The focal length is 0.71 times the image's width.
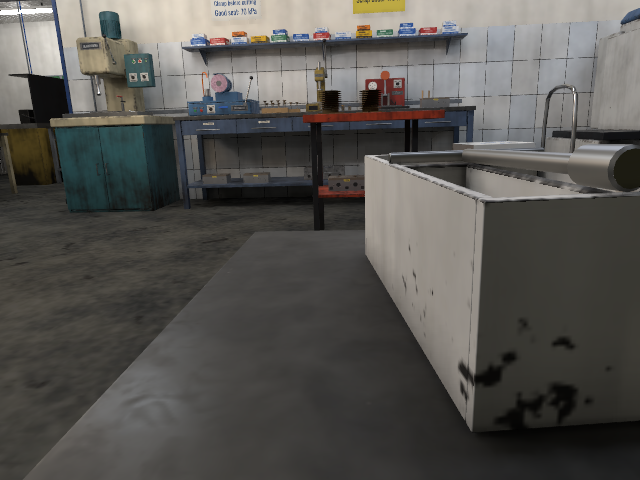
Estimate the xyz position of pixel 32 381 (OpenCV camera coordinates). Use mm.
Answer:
(-886, 436, 1416)

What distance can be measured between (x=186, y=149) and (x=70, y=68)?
1443 mm

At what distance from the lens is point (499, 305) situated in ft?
0.716

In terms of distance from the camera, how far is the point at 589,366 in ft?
0.753

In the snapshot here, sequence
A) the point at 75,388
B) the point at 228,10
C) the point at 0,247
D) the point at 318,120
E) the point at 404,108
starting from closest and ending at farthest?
the point at 75,388 → the point at 318,120 → the point at 0,247 → the point at 404,108 → the point at 228,10

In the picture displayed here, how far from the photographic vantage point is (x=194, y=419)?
25.4 centimetres

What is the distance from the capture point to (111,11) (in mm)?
4382

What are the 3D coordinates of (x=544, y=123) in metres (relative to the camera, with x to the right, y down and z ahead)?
(1.576, -0.818, 3.226)

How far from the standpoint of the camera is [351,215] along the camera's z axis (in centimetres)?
384.2

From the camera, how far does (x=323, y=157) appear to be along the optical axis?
190.10 inches

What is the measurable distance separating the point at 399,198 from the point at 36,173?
7942mm

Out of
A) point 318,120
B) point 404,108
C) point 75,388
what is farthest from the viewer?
point 404,108

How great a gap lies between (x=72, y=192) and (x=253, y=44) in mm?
2222

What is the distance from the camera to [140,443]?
9.28 inches

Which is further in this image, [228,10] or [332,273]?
[228,10]

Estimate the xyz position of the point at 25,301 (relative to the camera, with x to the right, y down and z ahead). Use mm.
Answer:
(-1347, 281, 2102)

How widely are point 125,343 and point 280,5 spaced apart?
3923 millimetres

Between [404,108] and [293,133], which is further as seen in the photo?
[293,133]

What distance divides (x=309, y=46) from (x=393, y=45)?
826mm

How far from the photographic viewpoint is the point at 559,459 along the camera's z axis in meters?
0.215

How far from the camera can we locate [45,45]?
28.771ft

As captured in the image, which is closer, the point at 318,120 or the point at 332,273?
the point at 332,273

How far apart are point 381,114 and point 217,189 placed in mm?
2817
